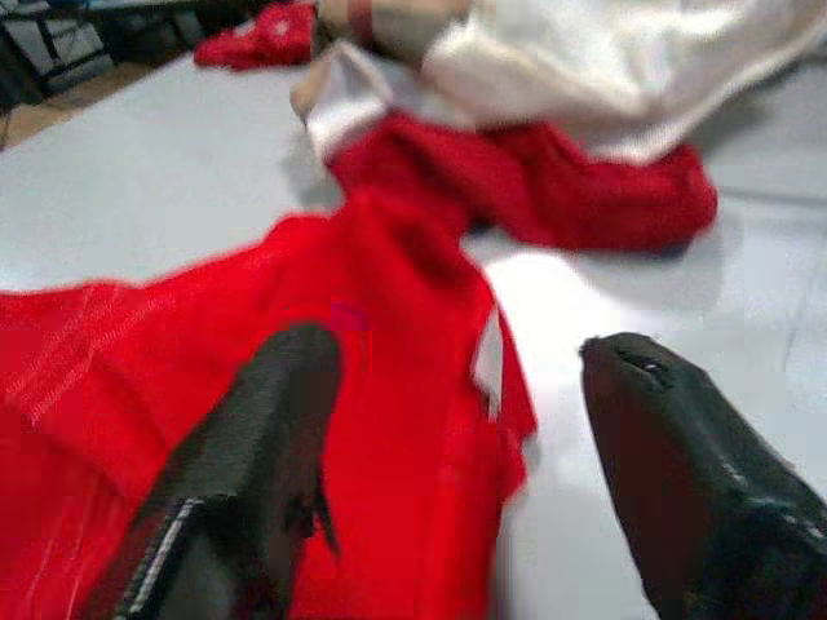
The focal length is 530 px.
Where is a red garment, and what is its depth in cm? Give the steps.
Location: (521, 177)
Edges: (334, 157), (716, 206)
Size in the image = sqrt((716 - 334)^2 + (206 - 157)^2) = 385 px
Actual size ≈ 18.3 cm
Depth = focal length * actual size / size in the image = 530 * 18.3 / 385 = 25.2 cm
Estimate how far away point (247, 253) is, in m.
0.215
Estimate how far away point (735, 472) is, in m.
0.061
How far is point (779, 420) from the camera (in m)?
0.155
